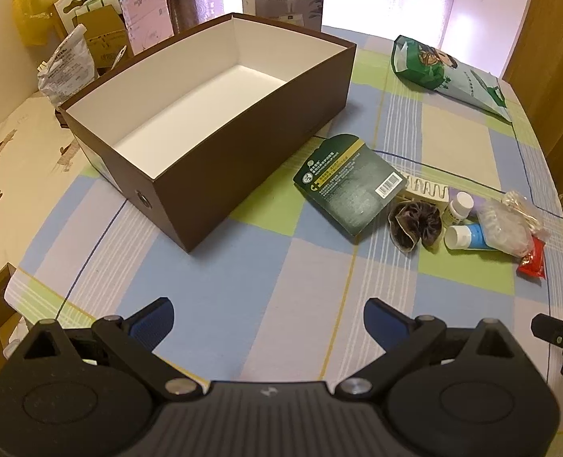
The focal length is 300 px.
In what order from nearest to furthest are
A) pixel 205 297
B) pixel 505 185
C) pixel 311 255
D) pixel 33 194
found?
pixel 205 297 → pixel 311 255 → pixel 505 185 → pixel 33 194

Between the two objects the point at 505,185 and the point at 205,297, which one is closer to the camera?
the point at 205,297

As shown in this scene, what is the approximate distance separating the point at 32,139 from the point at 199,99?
97.0cm

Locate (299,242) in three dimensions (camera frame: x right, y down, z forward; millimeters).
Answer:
(19, 15, 321)

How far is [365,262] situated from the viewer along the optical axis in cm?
30.9

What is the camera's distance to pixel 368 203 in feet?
1.012

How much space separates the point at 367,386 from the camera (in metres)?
0.060

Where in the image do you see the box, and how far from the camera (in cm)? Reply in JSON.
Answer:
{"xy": [211, 109], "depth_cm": 44.5}

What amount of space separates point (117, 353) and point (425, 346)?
3.43 inches

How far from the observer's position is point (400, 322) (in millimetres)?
101

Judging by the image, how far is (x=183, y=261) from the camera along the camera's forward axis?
305 mm

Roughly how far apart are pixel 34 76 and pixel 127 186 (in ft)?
5.197

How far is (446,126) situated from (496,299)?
30.8 cm

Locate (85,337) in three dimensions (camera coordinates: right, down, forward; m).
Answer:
(-0.064, 0.036, 0.078)

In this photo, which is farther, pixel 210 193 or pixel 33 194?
pixel 33 194

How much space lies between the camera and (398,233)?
31.2cm

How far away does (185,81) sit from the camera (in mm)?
448

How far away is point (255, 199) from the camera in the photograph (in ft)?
1.151
